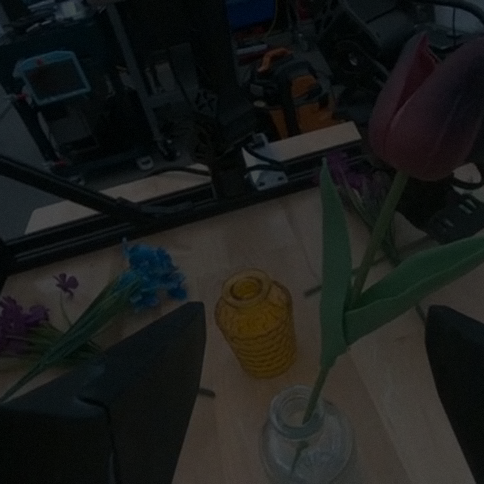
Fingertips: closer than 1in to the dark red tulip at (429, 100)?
No.
